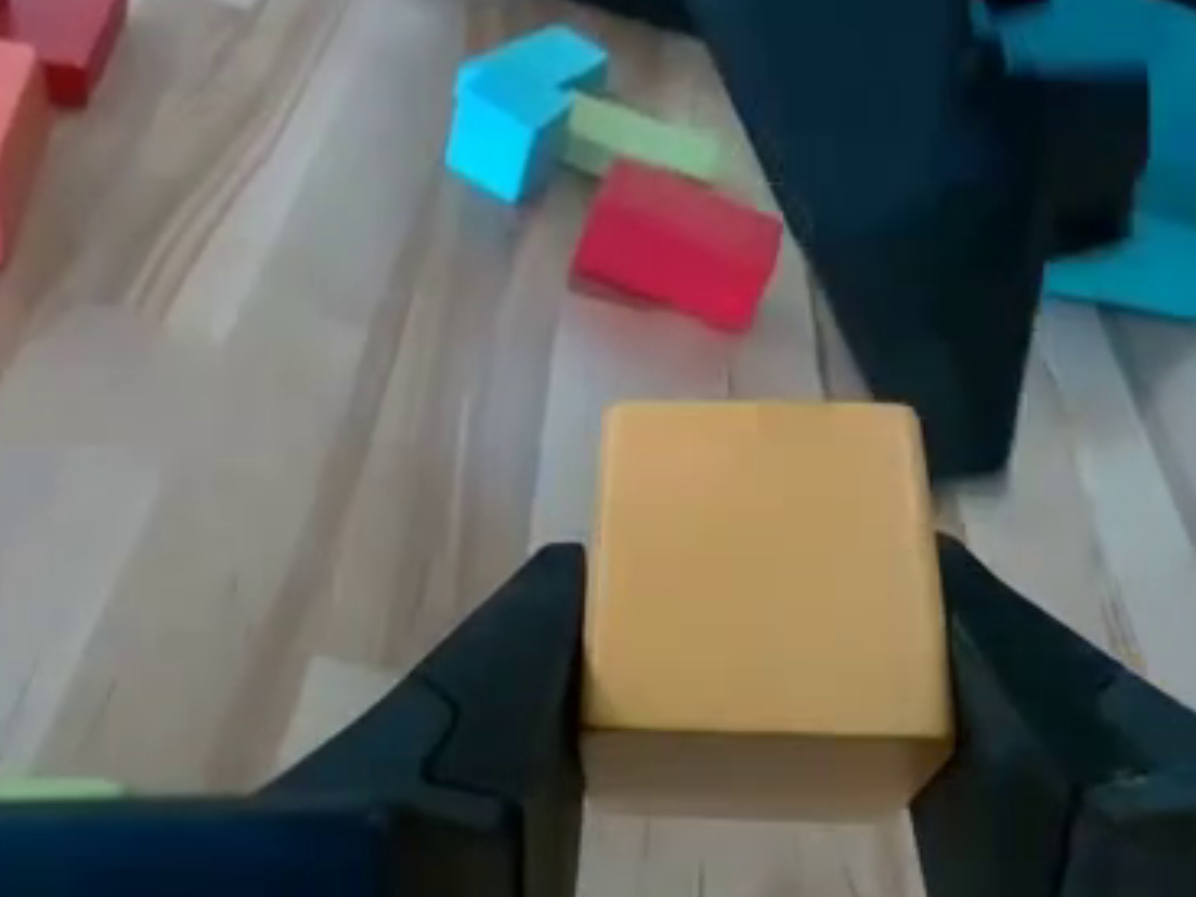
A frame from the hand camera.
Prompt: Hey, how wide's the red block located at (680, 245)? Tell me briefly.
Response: Around 4.0 centimeters, I'd say.

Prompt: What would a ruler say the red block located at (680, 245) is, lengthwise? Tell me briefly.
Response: I make the red block located at (680, 245) about 6.0 centimeters.

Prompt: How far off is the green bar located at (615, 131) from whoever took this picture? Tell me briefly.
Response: 38.7 centimeters or so.

